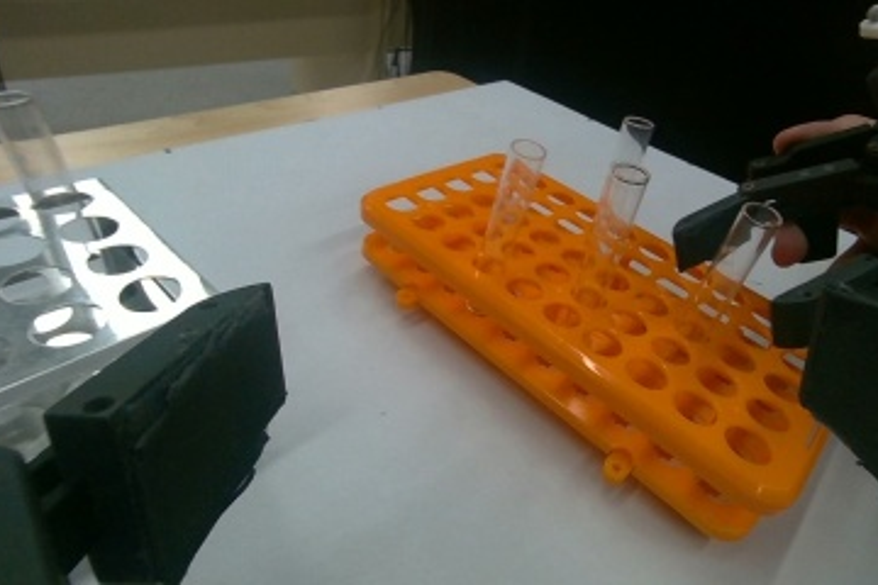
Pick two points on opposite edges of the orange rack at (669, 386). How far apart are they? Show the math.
Actual span ≈ 23.7 cm
Edges: (363, 205), (815, 462)
Span in pixels = sqrt((815 - 363)^2 + (462 - 205)^2) = 520 px
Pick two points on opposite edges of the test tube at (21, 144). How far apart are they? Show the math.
Actual span ≈ 1.6 cm
Edges: (5, 153), (49, 131)
Span in pixels = sqrt((49 - 5)^2 + (153 - 131)^2) = 49 px
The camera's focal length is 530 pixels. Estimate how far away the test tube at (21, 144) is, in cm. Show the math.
Distance from the camera = focal length * actual span / span in pixels = 530 * 1.6 / 49 = 17.3 cm
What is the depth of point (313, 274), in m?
0.308
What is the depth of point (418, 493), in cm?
21.4
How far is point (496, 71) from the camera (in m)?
1.453
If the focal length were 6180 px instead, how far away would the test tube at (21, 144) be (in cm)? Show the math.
Distance from the camera = focal length * actual span / span in pixels = 6180 * 1.6 / 49 = 201.8 cm
